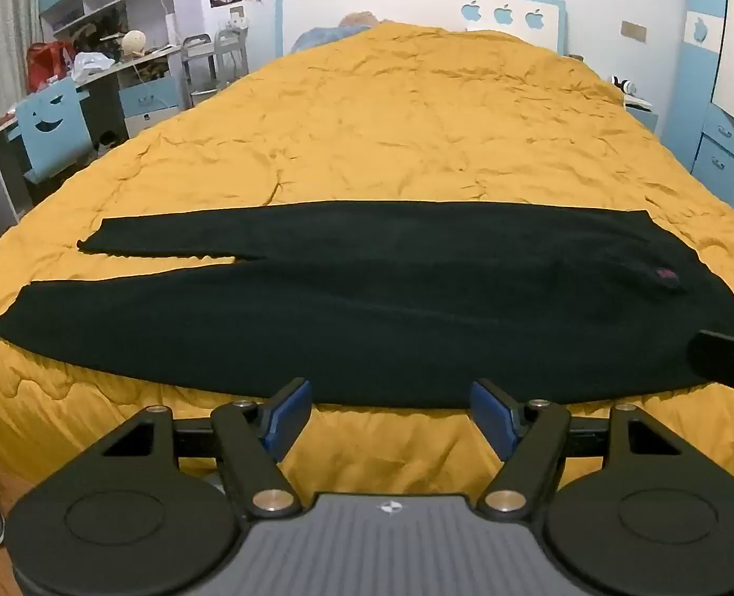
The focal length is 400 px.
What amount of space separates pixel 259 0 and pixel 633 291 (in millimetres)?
2321

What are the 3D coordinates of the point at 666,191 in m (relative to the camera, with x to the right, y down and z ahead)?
(0.605, -0.215, 0.609)

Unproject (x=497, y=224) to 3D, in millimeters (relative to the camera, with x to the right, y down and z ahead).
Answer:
(174, -99, 504)

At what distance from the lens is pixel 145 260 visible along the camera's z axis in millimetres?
439

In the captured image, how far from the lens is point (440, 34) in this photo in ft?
4.687

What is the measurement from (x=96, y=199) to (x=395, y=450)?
2.200 ft

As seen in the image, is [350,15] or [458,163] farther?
[350,15]

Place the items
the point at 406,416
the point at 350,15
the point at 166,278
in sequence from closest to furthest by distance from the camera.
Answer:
the point at 406,416 → the point at 166,278 → the point at 350,15

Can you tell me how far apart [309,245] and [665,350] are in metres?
0.402

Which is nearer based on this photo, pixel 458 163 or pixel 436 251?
pixel 436 251

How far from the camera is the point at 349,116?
3.079 ft

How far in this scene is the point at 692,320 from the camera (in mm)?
325

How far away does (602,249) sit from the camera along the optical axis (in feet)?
1.479

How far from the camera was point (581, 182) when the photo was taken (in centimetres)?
62.4

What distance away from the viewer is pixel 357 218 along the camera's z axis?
1.694 ft

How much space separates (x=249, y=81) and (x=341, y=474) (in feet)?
4.097

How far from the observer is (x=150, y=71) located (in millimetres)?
1658

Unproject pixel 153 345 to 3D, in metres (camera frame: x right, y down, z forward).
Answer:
(-0.181, 0.041, 0.298)

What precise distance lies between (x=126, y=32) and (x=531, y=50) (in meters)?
2.409

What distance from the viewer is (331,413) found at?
27.1 centimetres

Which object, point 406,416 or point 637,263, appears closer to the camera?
point 406,416

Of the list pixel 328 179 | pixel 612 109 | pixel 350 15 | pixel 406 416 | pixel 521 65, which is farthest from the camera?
pixel 350 15

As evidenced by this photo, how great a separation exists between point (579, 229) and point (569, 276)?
0.171 metres
